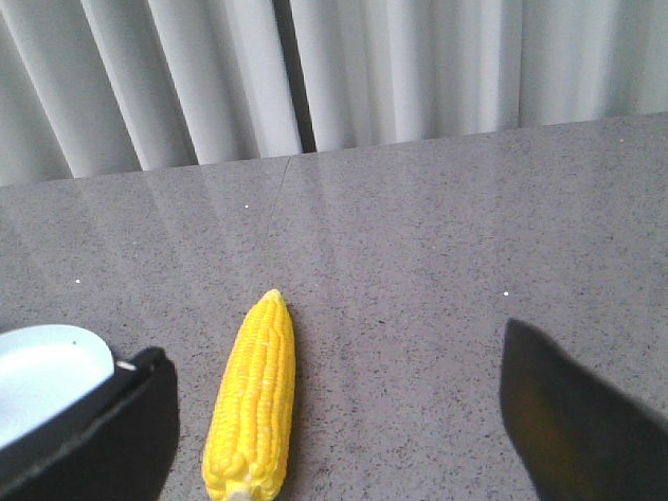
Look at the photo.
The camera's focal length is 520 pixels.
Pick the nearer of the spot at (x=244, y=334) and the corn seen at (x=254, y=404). corn seen at (x=254, y=404)
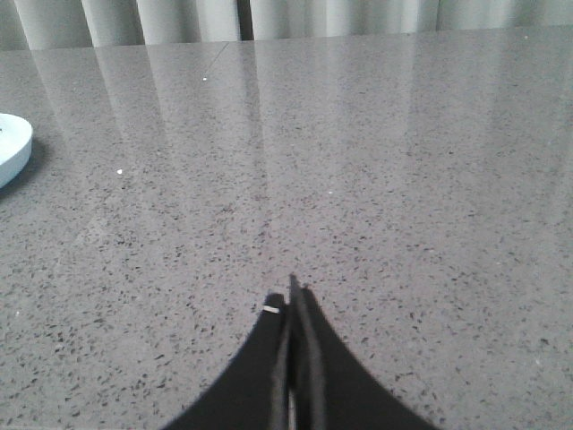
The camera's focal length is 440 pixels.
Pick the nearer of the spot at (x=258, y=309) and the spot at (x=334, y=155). spot at (x=258, y=309)
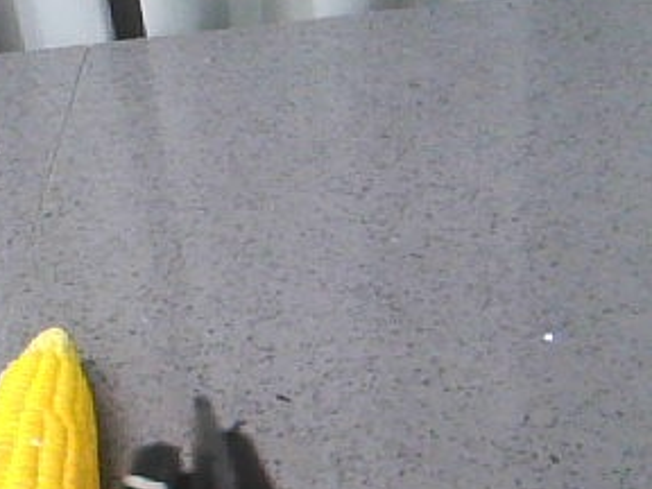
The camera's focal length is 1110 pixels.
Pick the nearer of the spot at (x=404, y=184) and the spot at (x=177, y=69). spot at (x=404, y=184)
